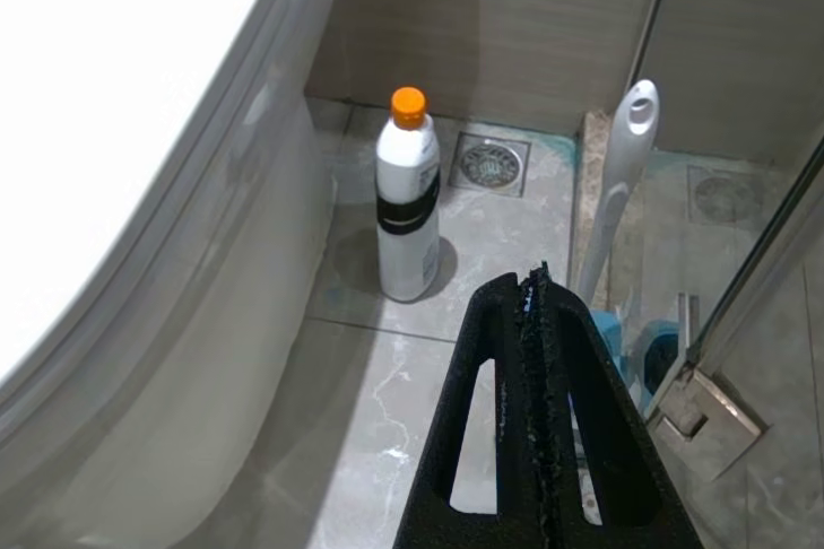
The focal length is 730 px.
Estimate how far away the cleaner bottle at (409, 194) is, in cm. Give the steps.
Actual size ≈ 6.3 cm
Edges: (375, 194), (439, 194)
Size in the image = 439 - 375 = 64 px
Depth = focal length × actual size / size in the image = 730 × 6.3 / 64 = 71.9 cm
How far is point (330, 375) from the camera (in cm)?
79.1
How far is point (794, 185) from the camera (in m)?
0.326
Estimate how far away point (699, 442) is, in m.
0.469
